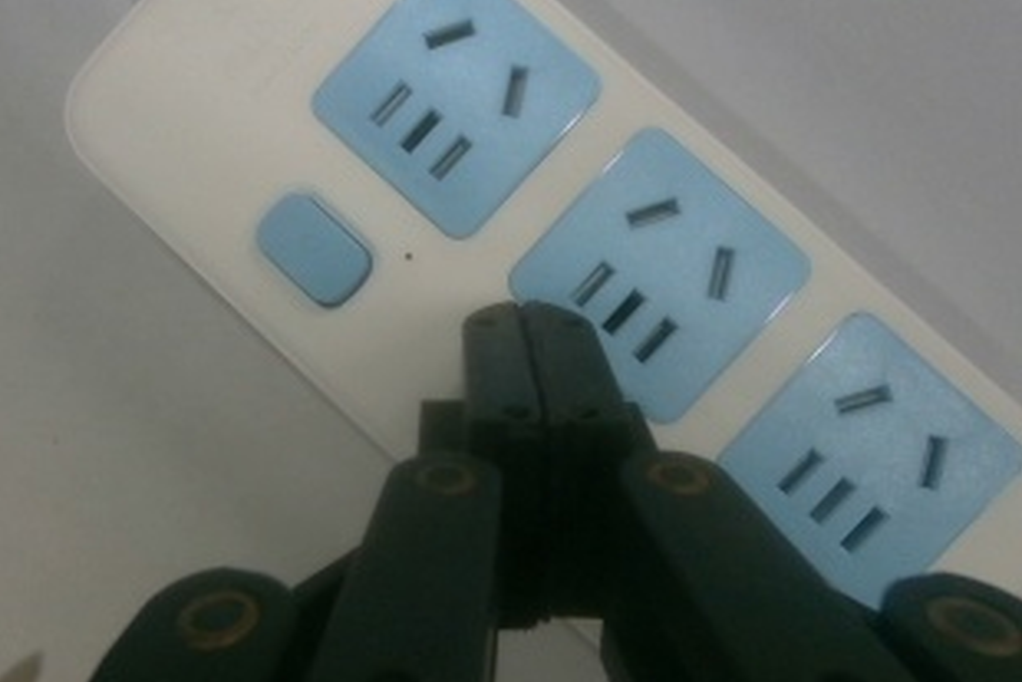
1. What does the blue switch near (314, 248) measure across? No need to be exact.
About 13 mm
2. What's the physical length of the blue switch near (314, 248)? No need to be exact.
About 18 mm
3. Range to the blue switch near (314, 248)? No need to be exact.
About 113 mm
